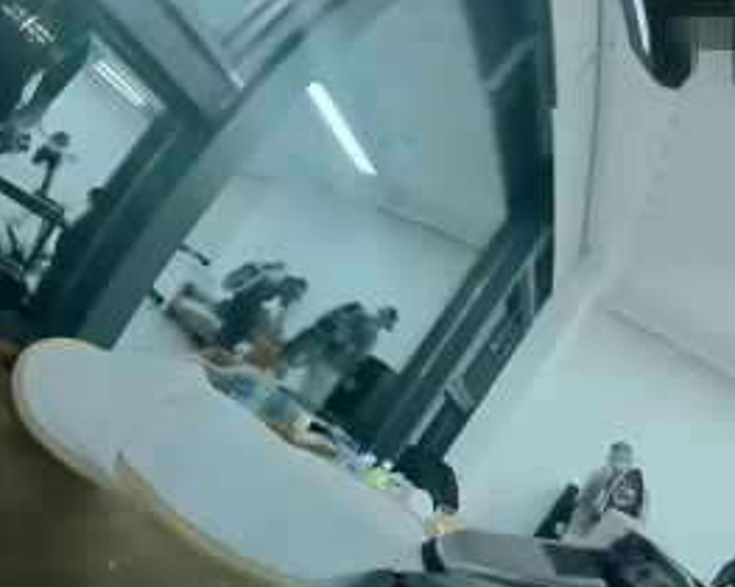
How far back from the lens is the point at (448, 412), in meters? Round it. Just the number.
2.9

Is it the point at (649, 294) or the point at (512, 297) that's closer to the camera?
point at (512, 297)

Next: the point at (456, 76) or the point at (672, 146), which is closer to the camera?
point at (456, 76)

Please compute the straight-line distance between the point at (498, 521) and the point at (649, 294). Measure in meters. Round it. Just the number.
2.4

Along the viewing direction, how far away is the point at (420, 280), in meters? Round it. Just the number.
2.2

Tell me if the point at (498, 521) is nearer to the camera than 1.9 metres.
Nope

